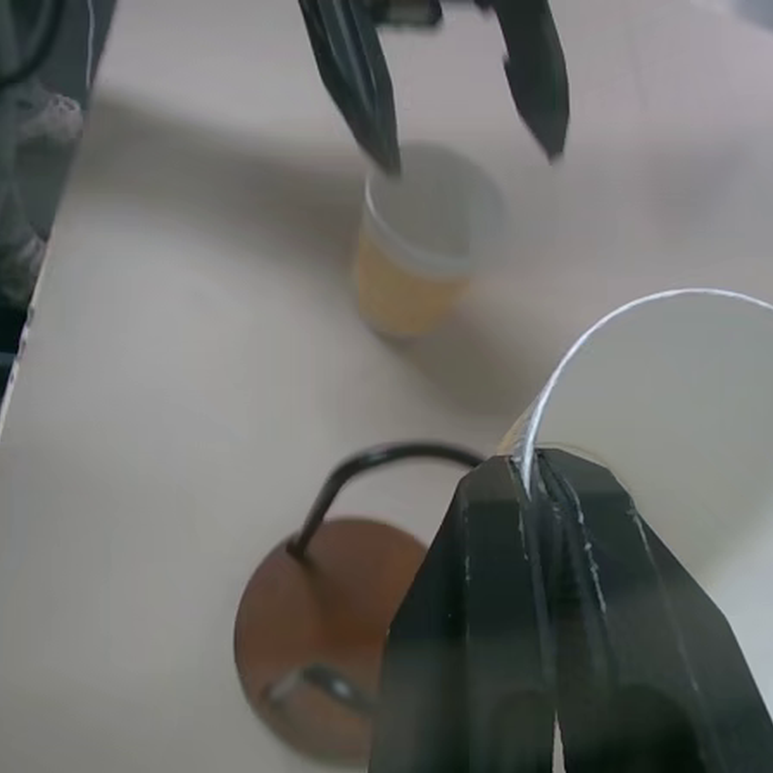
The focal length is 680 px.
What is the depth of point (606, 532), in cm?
7.1
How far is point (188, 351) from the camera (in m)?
0.341
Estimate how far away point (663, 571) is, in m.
0.068
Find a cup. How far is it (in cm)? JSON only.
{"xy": [397, 280], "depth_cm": 33.2}
